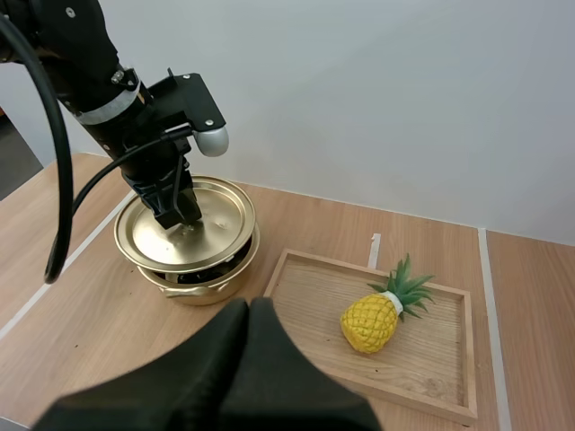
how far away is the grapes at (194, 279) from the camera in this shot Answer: about 418 mm
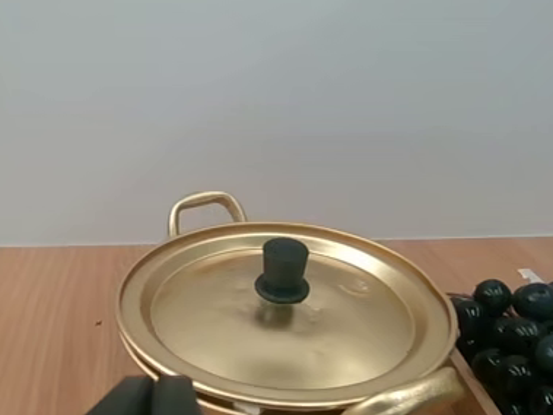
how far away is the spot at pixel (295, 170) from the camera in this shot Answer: about 483 mm
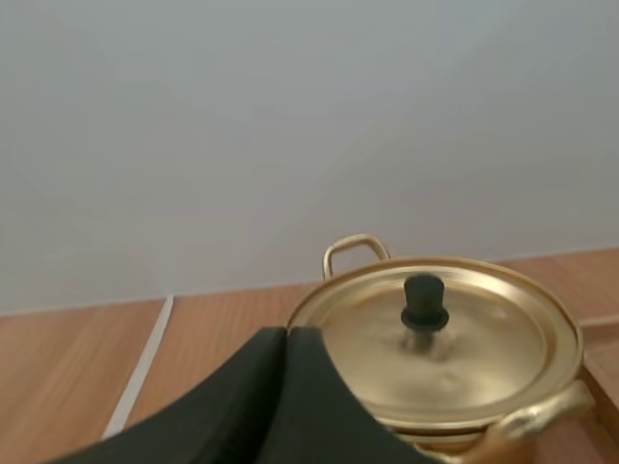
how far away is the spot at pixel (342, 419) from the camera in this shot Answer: about 74 mm
